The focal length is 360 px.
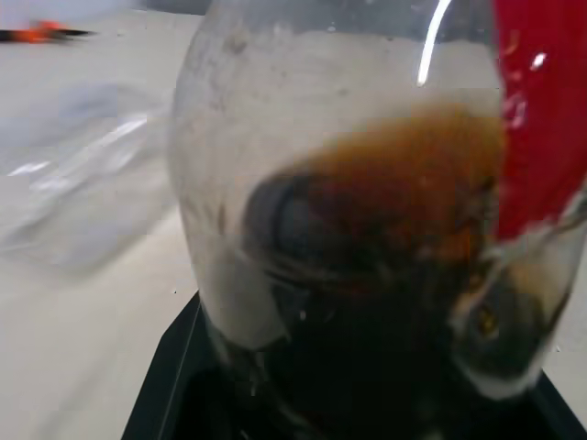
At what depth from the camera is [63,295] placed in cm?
15.5

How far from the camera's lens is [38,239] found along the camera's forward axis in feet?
0.576

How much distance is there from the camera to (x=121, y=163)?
227 millimetres

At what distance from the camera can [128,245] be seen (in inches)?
7.05

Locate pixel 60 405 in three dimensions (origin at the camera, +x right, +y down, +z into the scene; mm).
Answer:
(-78, 62, 120)

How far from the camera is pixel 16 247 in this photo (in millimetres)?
171

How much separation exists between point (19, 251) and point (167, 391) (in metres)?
0.156

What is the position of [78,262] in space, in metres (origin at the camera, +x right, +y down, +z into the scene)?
(-0.101, 0.019, 0.168)

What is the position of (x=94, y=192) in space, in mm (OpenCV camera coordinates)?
(-114, -16, 205)

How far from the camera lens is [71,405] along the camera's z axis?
0.120m

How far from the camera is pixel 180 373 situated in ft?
0.203

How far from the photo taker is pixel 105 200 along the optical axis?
201 mm

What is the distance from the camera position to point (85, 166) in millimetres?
222
